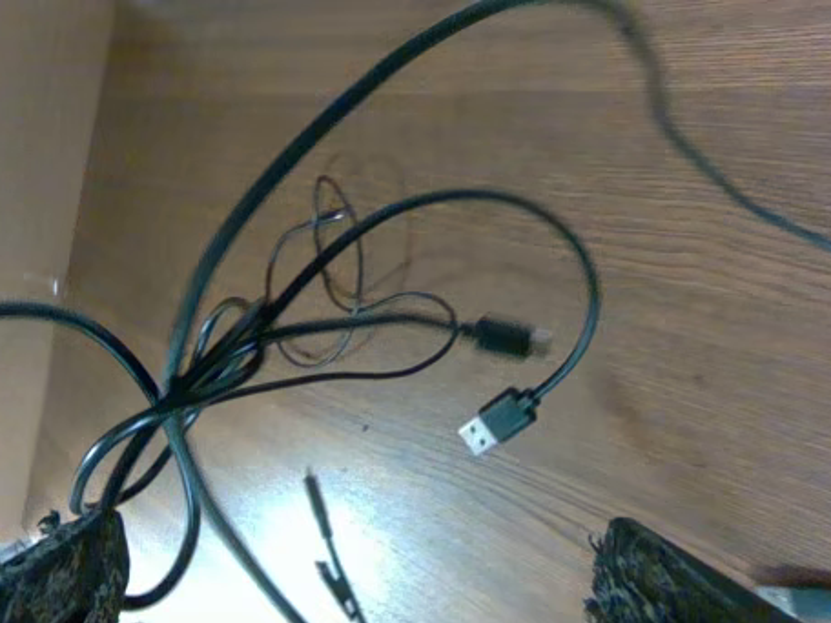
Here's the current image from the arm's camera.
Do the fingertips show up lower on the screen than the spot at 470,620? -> No.
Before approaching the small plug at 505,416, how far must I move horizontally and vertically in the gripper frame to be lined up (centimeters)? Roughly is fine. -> Right 5 centimetres and down 5 centimetres.
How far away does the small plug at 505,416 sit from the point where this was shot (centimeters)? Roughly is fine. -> 22 centimetres.
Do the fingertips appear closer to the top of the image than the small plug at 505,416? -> No.
